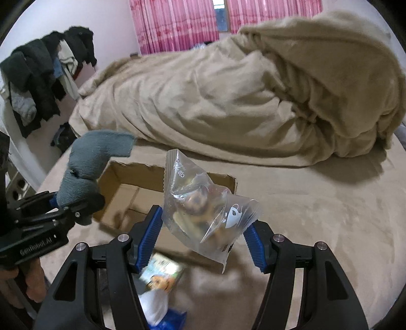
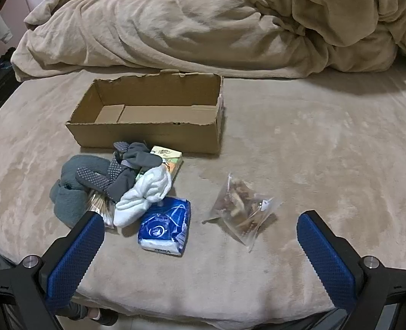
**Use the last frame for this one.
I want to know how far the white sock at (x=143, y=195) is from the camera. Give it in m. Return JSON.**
{"answer_m": 0.273}

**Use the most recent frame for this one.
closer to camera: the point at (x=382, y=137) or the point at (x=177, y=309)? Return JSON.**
{"answer": "point at (x=177, y=309)"}

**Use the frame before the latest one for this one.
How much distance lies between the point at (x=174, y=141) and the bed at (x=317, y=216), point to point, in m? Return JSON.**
{"answer_m": 0.346}

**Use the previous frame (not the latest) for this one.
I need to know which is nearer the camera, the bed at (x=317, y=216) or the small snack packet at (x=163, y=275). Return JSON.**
{"answer": "small snack packet"}

